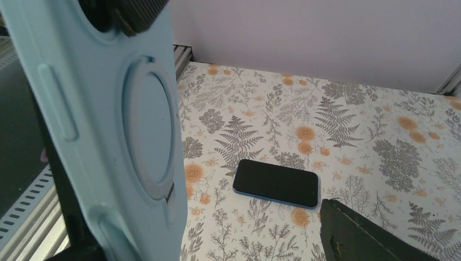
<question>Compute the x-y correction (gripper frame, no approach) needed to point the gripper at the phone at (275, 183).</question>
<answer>7.0 cm right / 18.9 cm down</answer>
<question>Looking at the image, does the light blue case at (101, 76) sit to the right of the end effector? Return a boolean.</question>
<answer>false</answer>
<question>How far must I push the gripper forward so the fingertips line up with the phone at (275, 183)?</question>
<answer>26.8 cm</answer>
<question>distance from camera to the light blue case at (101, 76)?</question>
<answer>5.4 cm</answer>
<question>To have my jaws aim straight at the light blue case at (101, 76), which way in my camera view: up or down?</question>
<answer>up</answer>
